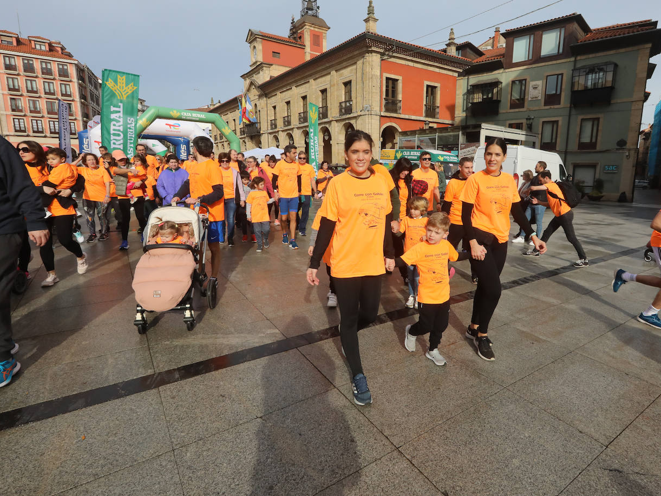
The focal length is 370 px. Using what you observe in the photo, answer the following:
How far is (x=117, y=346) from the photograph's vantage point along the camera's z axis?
11.9 feet

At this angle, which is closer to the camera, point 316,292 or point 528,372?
point 528,372

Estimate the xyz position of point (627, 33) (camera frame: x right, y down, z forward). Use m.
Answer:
(18.10, -13.06, 21.81)

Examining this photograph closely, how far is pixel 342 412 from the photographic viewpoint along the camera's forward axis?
2.59 m

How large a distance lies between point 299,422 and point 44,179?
17.4 feet

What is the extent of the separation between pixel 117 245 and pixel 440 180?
7.20 m

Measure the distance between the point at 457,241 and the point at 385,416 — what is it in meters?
2.31

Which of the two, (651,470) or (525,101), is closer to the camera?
(651,470)

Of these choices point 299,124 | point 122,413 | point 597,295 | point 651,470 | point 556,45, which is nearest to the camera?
point 651,470

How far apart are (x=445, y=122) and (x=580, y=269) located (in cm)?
2626

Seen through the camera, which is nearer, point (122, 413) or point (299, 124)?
point (122, 413)

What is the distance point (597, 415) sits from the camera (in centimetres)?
252

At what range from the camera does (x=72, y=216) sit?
5.63 metres

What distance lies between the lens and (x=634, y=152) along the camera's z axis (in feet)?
71.8

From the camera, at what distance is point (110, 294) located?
5084 millimetres

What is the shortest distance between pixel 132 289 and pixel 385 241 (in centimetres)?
405

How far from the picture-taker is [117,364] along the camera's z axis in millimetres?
3294

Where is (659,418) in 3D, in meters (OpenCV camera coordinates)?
(2.29, 1.18, 2.48)

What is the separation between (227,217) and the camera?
7.99 meters

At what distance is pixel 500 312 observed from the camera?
4.40m

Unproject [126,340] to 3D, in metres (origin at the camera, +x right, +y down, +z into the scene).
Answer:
(-1.99, 0.91, 3.74)

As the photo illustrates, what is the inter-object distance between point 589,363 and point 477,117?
97.9ft

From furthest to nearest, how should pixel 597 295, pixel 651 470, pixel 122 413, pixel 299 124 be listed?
pixel 299 124 > pixel 597 295 > pixel 122 413 > pixel 651 470
